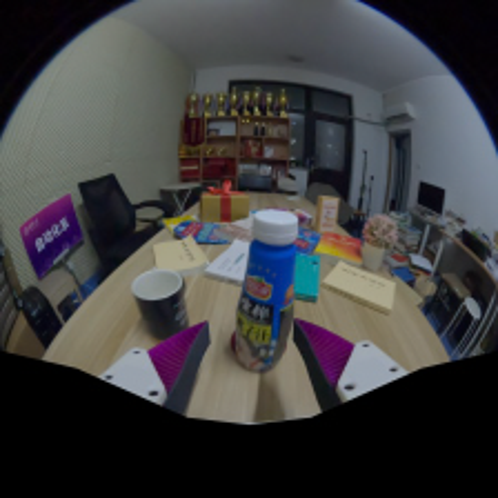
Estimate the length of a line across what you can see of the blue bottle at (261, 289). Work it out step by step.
Actual size ≈ 4.8 cm
Endpoints: (243, 288), (291, 292)
Size in the image = √((291 - 243)² + (292 - 288)²) = 48 px
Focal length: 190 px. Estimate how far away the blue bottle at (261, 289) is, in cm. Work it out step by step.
Distance from the camera = focal length × actual size / size in the image = 190 × 4.8 / 48 = 19.0 cm
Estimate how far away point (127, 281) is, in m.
0.41
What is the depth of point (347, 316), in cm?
33.8
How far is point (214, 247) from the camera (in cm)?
61.7
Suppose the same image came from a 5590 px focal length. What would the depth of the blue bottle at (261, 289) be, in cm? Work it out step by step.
Distance from the camera = focal length × actual size / size in the image = 5590 × 4.8 / 48 = 559.0 cm
